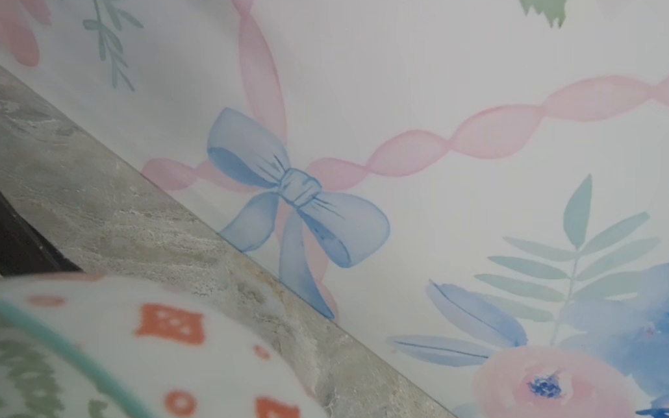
**Question:** In this image, which is closer: the spot at (252, 250) or the spot at (521, 55)?
**Answer:** the spot at (521, 55)

**Question:** how far the spot at (252, 250) from the spot at (391, 278)
Answer in mm.
**Answer:** 115 millimeters

**Question:** Can you see whether the spot at (656, 390) or the spot at (400, 101) is farther from the camera?
**Answer:** the spot at (656, 390)

